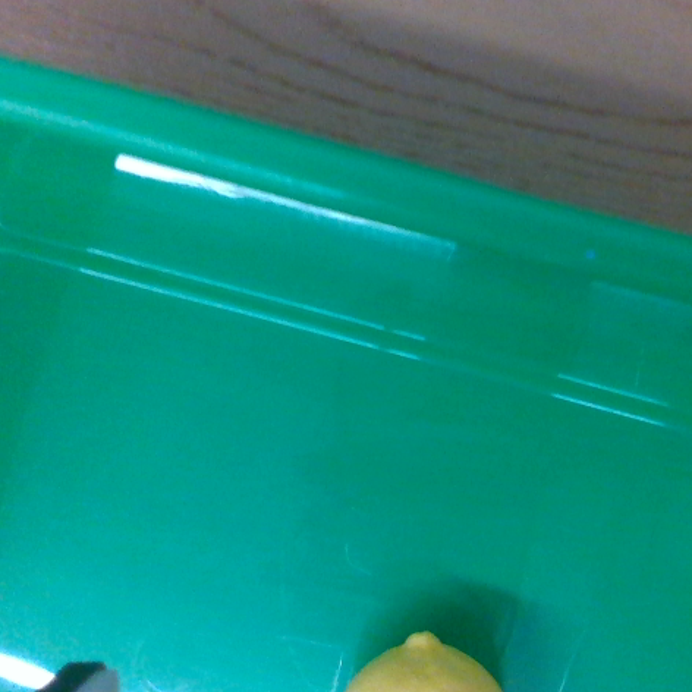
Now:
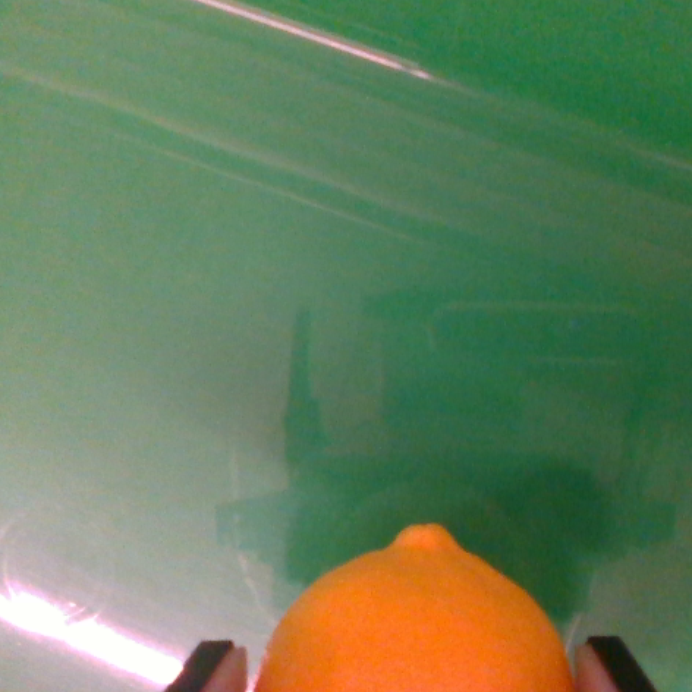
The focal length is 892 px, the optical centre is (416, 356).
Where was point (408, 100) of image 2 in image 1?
[373, 364]
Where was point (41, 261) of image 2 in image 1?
[159, 476]
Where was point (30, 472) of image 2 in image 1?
[158, 606]
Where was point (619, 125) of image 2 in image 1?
[499, 371]
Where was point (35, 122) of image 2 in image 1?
[151, 393]
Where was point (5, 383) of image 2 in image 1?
[140, 552]
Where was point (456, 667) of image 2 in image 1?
out of view
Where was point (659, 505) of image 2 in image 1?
[542, 597]
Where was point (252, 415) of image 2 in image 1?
[292, 560]
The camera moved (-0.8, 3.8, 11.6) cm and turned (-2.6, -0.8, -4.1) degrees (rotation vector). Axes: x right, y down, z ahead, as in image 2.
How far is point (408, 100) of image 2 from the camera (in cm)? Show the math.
Same point in image 1: (373, 364)
Lens distortion: small
With the camera's turn undone = (373, 364) rotated by (2.6, 0.8, 4.1) degrees = (386, 321)
Shift in y = 321 - 100 = 221 px
Pixels from centre = 321 - 356 = -35 px
Depth = (focal length × move down - pixels from centre × move ahead) / shift = (892 × 3.8 - (-35) × 11.6) / 221 = (3389.6 - (-406)) / 221 = 3795.6 / 221 = 17.2 cm
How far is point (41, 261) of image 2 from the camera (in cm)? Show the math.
Same point in image 1: (159, 476)
Lens distortion: small
With the camera's turn undone = (159, 476) rotated by (2.6, 0.8, 4.1) degrees = (167, 417)
Shift in y = 417 - 261 = 156 px
Pixels from centre = 417 - 356 = 61 px
Depth = (focal length × move down - pixels from centre × move ahead) / shift = (892 × 3.8 - 61 × 11.6) / 156 = (3389.6 - 707.6) / 156 = 2682 / 156 = 17.2 cm
